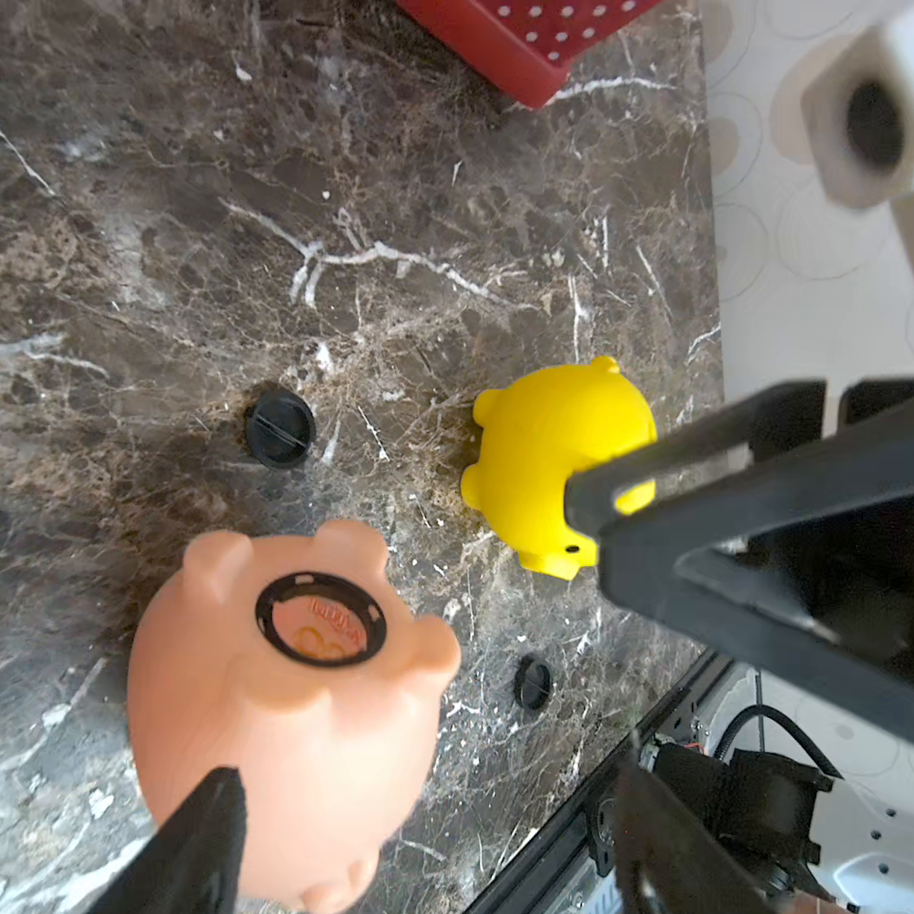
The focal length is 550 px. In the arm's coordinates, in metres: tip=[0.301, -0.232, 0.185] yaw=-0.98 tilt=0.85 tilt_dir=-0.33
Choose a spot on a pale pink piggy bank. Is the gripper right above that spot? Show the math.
Pale pink piggy bank: pixel (291, 676)
Going straight down, the gripper lands at: (249, 686)
Offset right in the image ≈ 0.012 m
Offset up in the image ≈ 0.000 m
Image right, in the arm's axes = (cos(yaw), sin(yaw)) = (cos(-0.98), sin(-0.98)) = (0.557, -0.830)
Image up, in the arm's axes = (-sin(yaw), cos(yaw)) = (0.830, 0.557)
Move = offset right × image right + offset up × image up = 0.012 × (0.557, -0.830) + 0.000 × (0.830, 0.557) = (0.007, -0.010) m
New position = tip + move = (0.301, -0.232) + (0.007, -0.010) = (0.308, -0.242) m
Length of the move = √(0.007² + (-0.010)²) = 0.012 m
Lined up (within 0.02 m)? 0.012 < 0.02, so yes
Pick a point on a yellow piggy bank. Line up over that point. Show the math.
Yellow piggy bank: pixel (568, 418)
Going straight down, the gripper lands at: (249, 686)
Offset right in the image ≈ 0.189 m
Offset up in the image ≈ 0.085 m
Image right, in the arm's axes = (cos(yaw), sin(yaw)) = (cos(-0.98), sin(-0.98)) = (0.557, -0.830)
Image up, in the arm's axes = (-sin(yaw), cos(yaw)) = (0.830, 0.557)
Move = offset right × image right + offset up × image up = 0.189 × (0.557, -0.830) + 0.085 × (0.830, 0.557) = (0.176, -0.110) m
New position = tip + move = (0.301, -0.232) + (0.176, -0.110) = (0.477, -0.342) m
Length of the move = √(0.176² + (-0.110)²) = 0.208 m
Lined up before the move (within 0.02 m)? 0.208 ≥ 0.02, so no
